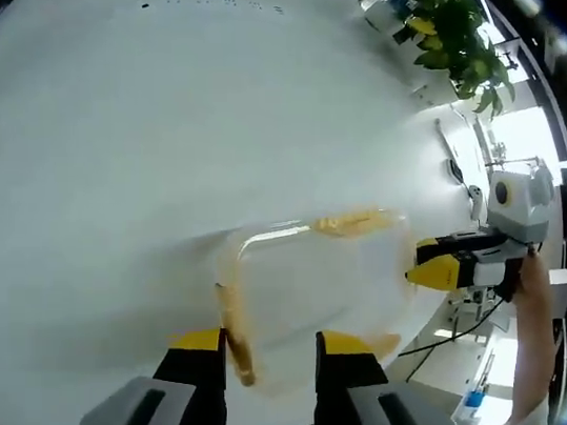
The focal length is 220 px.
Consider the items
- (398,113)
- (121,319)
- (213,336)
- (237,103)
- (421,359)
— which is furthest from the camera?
(421,359)

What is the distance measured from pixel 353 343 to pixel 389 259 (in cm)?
22.1

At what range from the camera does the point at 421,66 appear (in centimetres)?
37.2

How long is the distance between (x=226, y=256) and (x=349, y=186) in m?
0.16

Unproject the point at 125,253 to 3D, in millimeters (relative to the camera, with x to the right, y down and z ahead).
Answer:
(-119, 29, 135)

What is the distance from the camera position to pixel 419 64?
0.36 meters

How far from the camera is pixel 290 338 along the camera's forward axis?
7.55 inches

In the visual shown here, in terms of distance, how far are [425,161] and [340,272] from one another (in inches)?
12.59

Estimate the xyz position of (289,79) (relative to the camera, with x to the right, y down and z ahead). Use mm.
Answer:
(9, -160, 233)

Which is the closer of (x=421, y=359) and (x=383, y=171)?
(x=383, y=171)

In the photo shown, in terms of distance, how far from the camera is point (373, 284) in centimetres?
25.4

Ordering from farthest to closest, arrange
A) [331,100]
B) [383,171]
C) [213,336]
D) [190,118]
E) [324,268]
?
[383,171]
[331,100]
[324,268]
[190,118]
[213,336]

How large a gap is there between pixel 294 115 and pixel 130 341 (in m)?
0.27

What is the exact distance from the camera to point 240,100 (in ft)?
0.65

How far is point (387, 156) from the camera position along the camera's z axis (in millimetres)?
302

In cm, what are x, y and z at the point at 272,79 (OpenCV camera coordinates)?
(-1.0, -15.2, 22.1)

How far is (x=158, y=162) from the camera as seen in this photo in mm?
156

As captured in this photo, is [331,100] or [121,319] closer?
[121,319]

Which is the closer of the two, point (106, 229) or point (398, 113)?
point (106, 229)

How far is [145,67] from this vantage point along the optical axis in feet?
0.51

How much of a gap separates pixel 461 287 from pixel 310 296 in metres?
0.14

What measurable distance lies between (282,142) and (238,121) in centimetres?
4.8

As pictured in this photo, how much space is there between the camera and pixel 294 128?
22.3cm
